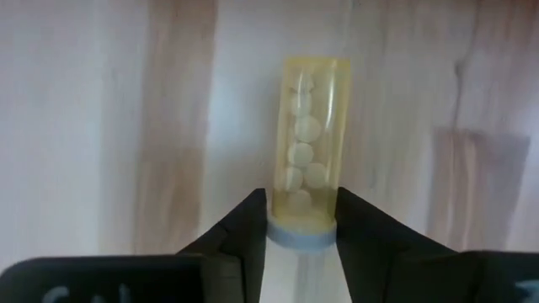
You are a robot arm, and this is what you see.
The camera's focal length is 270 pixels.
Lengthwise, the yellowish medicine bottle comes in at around 2.6in.
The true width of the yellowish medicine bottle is 0.9in.
